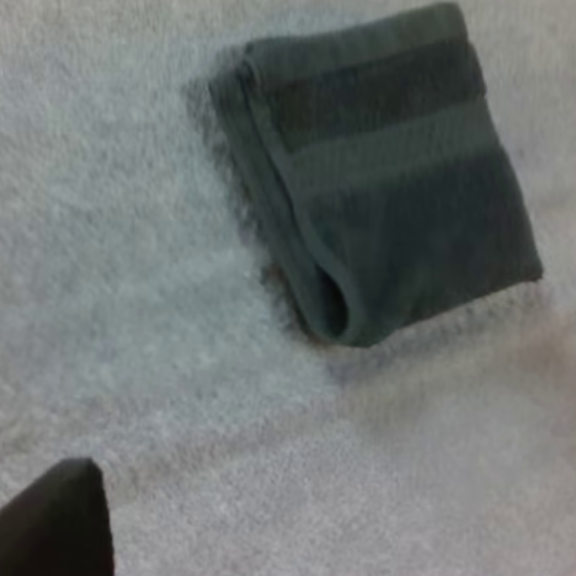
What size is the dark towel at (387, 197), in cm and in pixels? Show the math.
Physical size ≈ 14.4 cm
Edges: (328, 33), (430, 316)
Size in the image = √((430 - 328)² + (316 - 33)²) = 301 px
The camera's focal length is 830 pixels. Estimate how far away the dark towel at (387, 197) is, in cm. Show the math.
Depth = focal length · physical size / size in the image = 830 · 14.4 / 301 = 39.7 cm
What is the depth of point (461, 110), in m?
0.436
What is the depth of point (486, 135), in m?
0.439
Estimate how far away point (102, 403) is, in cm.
32.3
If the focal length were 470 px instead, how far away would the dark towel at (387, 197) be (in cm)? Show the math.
Depth = focal length · physical size / size in the image = 470 · 14.4 / 301 = 22.5 cm
